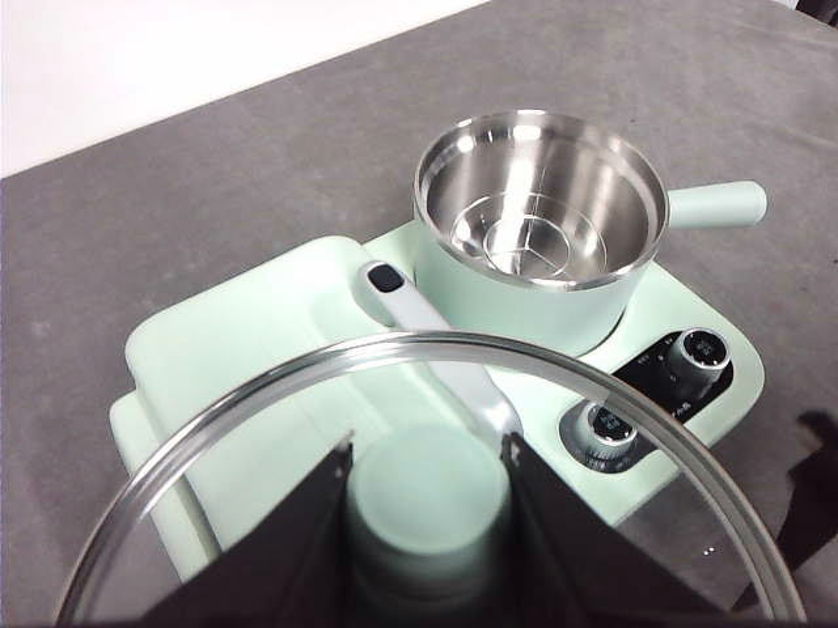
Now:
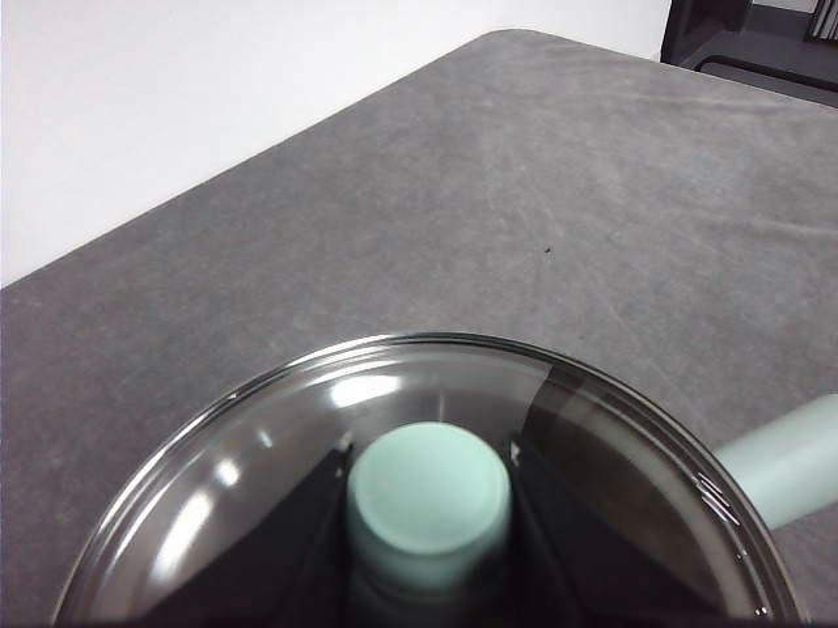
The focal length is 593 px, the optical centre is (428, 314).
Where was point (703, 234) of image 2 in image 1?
[748, 131]
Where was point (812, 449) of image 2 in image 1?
[720, 197]
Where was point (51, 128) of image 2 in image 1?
out of view
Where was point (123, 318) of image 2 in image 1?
[351, 110]
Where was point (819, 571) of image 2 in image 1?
[732, 311]
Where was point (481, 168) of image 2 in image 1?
[601, 56]
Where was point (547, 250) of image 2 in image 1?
[633, 120]
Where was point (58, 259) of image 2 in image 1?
[308, 66]
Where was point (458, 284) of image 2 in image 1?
hidden
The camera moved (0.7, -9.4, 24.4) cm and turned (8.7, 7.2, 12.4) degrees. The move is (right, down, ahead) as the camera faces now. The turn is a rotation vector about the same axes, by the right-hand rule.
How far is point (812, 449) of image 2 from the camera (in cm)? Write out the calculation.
Match in image 1: (720, 197)
Lens distortion: small
Corrected for the turn = (720, 197) rotated by (-8.7, -7.2, -12.4) degrees = (607, 244)
Parallax in x = 607 - 812 = -205 px
Pixels from centre = 607 - 428 = 179 px
Depth = (focal length × move right - pixels from centre × move ahead) / parallax = (593 × 0.7 - 179 × 24.4) / (-205) = (415.1 - 4367.6) / (-205) = -3952.5 / (-205) = 19.3 cm
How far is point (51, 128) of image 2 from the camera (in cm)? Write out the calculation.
Match in image 1: out of view, so can't triangulate
Depth ≈ 41.2 cm
